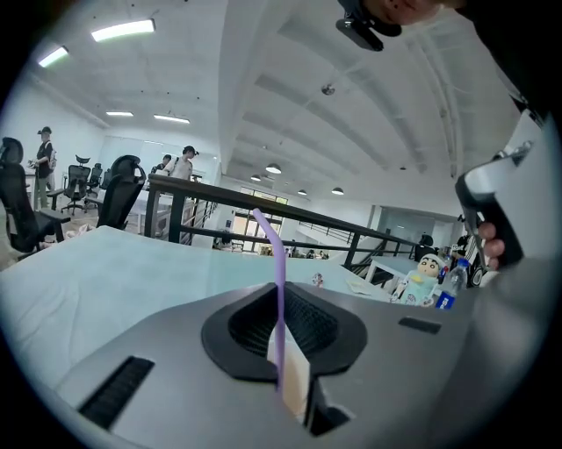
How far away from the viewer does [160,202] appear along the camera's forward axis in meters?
1.15

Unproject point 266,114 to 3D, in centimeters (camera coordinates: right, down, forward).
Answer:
(-38.5, -319.7, 336.3)

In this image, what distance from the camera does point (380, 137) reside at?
2.93 metres

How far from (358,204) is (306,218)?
6.16 meters

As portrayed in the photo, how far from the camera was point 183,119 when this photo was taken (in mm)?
2754

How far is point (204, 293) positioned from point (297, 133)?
16.581 ft

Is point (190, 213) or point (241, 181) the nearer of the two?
point (190, 213)

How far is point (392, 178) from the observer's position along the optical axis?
4262 mm

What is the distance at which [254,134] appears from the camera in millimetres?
4539

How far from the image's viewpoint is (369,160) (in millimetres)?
4375

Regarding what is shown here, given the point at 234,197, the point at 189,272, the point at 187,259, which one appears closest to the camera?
the point at 189,272

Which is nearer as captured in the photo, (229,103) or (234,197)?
(234,197)

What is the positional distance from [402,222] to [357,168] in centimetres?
321.1

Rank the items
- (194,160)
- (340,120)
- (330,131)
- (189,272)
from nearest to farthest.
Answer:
(189,272), (340,120), (330,131), (194,160)

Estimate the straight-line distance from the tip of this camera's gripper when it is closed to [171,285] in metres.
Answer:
0.33

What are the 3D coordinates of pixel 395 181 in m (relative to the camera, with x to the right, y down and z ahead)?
(4.647, -1.521, 4.173)

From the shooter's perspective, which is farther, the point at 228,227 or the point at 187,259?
the point at 228,227

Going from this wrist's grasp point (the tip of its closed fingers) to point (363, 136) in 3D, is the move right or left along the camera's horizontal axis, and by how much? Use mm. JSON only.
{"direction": "right", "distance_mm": 2557}

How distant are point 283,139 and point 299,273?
522.2cm

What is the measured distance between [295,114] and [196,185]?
3937mm

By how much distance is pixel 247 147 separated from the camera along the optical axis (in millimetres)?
5731

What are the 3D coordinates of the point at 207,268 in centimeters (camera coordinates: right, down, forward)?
(-23.4, 16.0, 38.7)

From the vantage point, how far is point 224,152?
3.28m

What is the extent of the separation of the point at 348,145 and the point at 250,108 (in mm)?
3405

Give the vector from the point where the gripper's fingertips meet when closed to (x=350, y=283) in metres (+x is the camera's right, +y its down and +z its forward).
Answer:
(0.301, 0.224, 0.389)

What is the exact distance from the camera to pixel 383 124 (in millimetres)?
2400

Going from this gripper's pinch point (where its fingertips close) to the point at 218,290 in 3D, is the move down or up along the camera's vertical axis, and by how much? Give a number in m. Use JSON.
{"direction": "down", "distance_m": 0.131}
